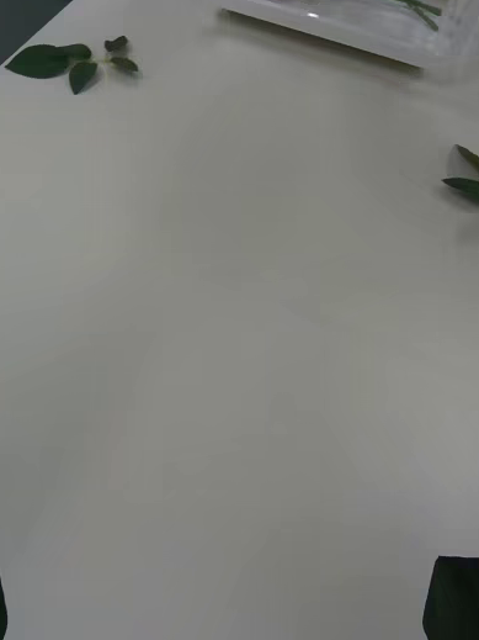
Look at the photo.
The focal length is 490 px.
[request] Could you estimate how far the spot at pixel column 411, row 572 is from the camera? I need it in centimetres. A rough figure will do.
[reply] That's 36 centimetres.
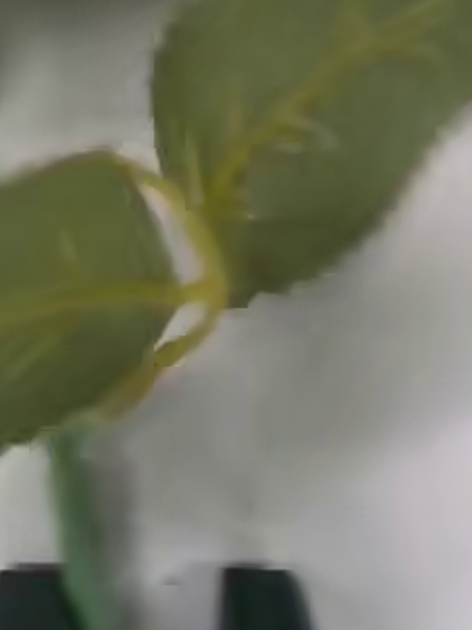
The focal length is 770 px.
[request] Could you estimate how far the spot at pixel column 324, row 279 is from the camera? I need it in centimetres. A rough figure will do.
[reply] That's 9 centimetres.
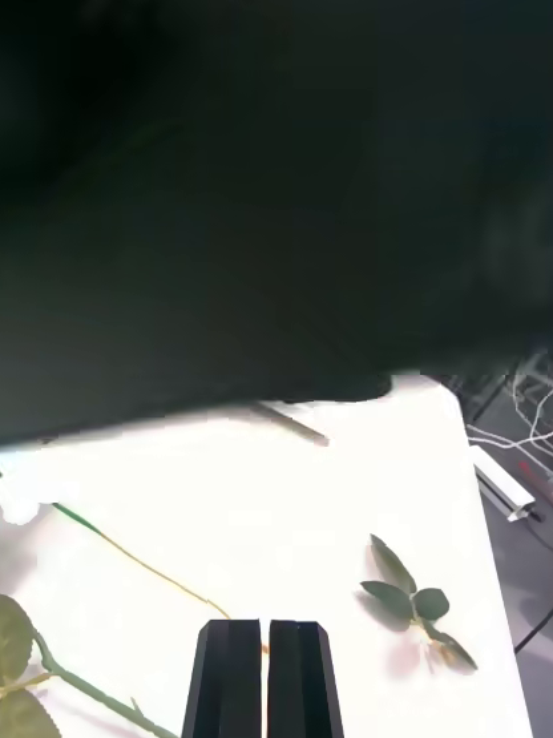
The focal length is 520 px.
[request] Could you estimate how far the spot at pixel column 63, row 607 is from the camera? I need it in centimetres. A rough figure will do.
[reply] That's 35 centimetres.
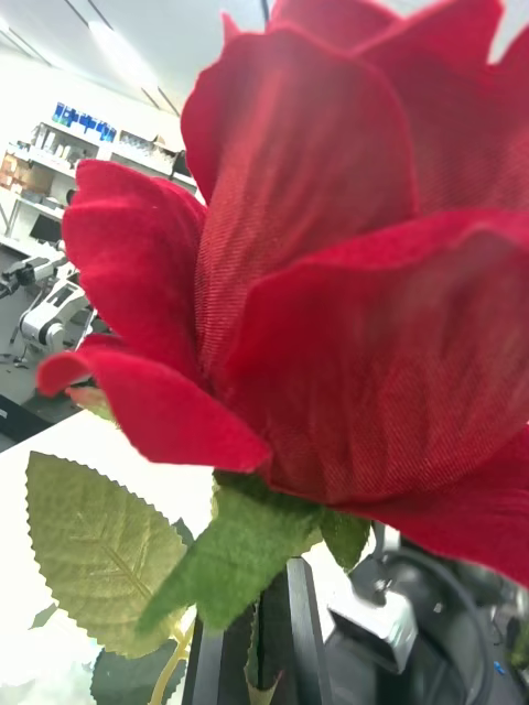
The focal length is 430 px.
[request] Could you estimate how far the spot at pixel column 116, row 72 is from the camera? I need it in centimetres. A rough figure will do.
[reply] That's 515 centimetres.
